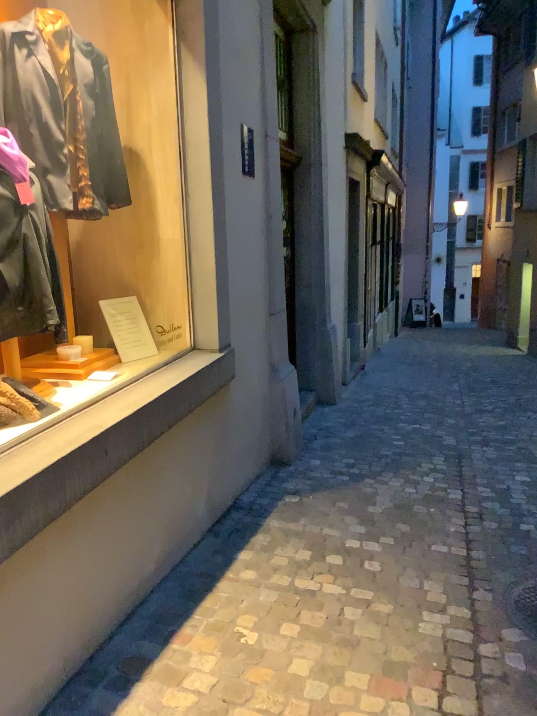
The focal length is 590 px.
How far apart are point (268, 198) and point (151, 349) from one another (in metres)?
1.34

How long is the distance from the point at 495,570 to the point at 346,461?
1.71m

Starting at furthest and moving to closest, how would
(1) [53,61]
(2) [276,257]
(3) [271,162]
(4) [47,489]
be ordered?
(2) [276,257]
(3) [271,162]
(1) [53,61]
(4) [47,489]

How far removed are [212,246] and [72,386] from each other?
3.50ft

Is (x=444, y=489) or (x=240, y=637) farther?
(x=444, y=489)

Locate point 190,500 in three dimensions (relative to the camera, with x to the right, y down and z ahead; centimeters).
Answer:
(-37, 73, 288)

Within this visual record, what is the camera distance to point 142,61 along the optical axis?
118 inches

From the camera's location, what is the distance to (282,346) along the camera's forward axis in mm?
4477

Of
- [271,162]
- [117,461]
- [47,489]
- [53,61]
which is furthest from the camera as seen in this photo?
[271,162]

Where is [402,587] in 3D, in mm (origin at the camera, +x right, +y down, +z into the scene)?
(595, 1043, 2604)

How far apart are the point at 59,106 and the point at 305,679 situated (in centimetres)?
243

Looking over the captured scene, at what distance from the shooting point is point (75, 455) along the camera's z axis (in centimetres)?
184

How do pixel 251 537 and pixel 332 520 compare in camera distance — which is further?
pixel 332 520

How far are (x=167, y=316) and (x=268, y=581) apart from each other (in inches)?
57.5

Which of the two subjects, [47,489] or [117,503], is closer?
[47,489]

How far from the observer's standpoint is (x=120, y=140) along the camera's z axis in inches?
118

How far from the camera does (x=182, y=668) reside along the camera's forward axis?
6.54 feet

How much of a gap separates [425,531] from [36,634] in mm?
2137

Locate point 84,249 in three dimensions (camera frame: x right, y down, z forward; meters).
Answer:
(-0.92, -0.51, 2.98)

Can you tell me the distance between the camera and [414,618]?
7.77ft

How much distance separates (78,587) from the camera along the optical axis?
1931 millimetres

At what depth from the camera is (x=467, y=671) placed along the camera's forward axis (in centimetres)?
206

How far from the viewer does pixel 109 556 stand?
213 cm
